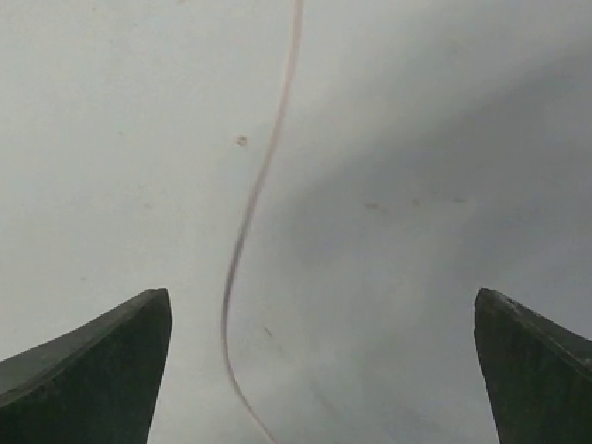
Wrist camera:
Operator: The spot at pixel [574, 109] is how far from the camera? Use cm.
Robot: Roughly 19.0 centimetres.
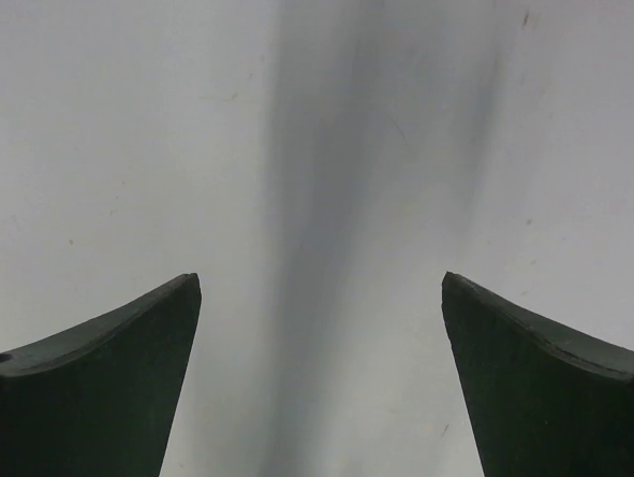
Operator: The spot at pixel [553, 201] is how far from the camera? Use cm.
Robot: Roughly 26.8 centimetres.
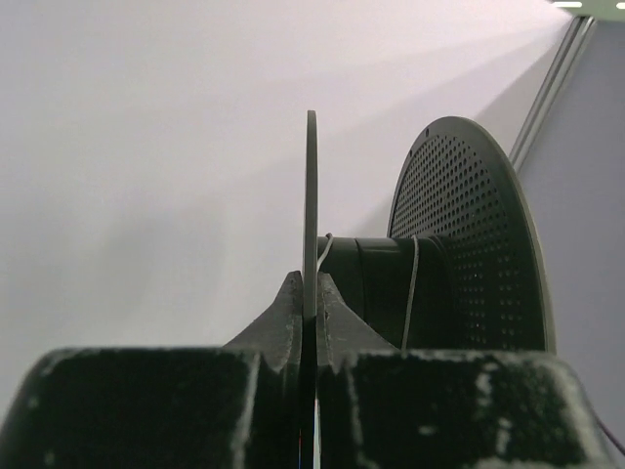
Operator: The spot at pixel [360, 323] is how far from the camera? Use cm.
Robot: Roughly 9.6 centimetres.
